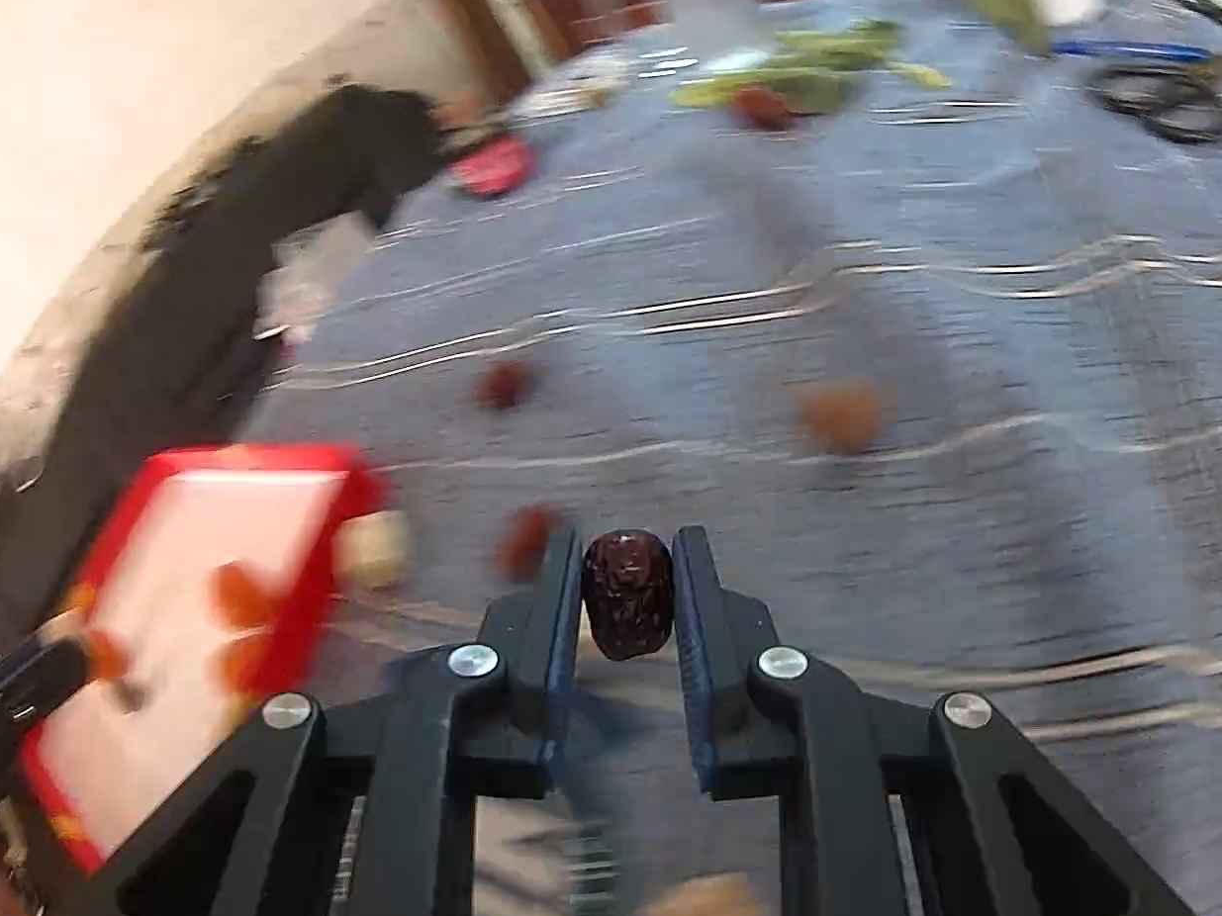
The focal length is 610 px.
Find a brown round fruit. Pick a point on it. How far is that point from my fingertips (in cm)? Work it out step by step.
Where the fingertips would meet: at (625, 565), depth: about 12.9 cm
Brown round fruit: at (839, 414), depth: about 17.9 cm
Ahead = object depth - fingertip depth = 17.9 - 12.9 = 5.0 cm
Right of the fingertips: about 6.6 cm
Down from the fingertips: about -3.1 cm
Total distance = sqrt(ahead^2 + right^2 + down^2) = sqrt(5.0^2 + 6.6^2 + (-3.1)^2) = 8.8 cm
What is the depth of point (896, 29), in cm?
37.3
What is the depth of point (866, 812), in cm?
4.9
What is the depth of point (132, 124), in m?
0.93
